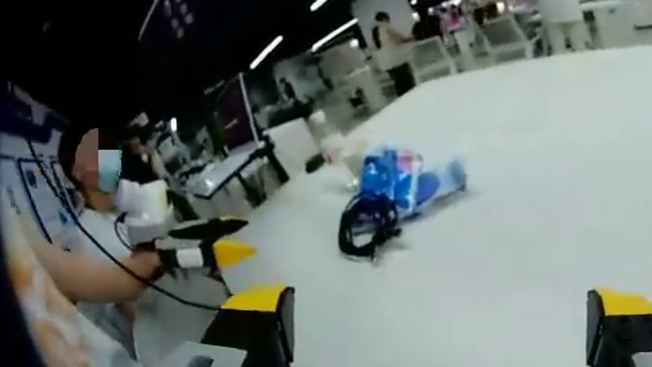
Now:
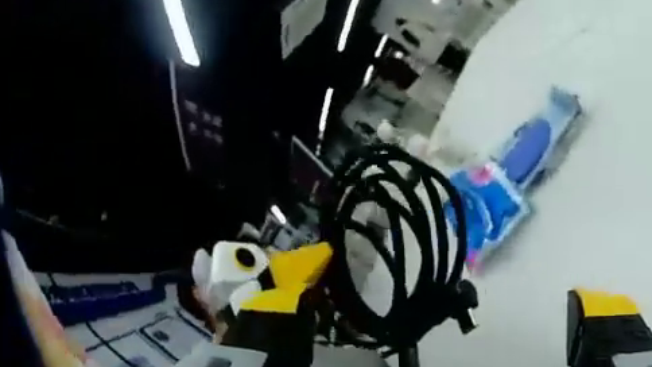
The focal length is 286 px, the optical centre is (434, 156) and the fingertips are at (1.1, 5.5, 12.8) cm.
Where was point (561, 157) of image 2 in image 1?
[435, 211]
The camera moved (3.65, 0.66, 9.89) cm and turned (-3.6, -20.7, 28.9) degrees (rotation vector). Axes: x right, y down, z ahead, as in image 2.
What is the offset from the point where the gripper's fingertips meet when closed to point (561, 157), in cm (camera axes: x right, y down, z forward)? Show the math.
In image 1: (435, 211)
Lens distortion: small
Corrected for the turn = (435, 211) rotated by (3.6, 20.7, -28.9) degrees = (563, 162)
Shift in y = 162 - 157 = 5 px, too small to triangulate
Estimated depth ≈ 30.0 cm
Right of the camera ≈ 14.3 cm
Down from the camera ≈ 0.1 cm
Offset = (right, down, depth) - fingertips = (14.3, 0.1, 30.0) - (1.1, 5.5, 12.8) = (13.2, -5.4, 17.2) cm
Between the fingers? no
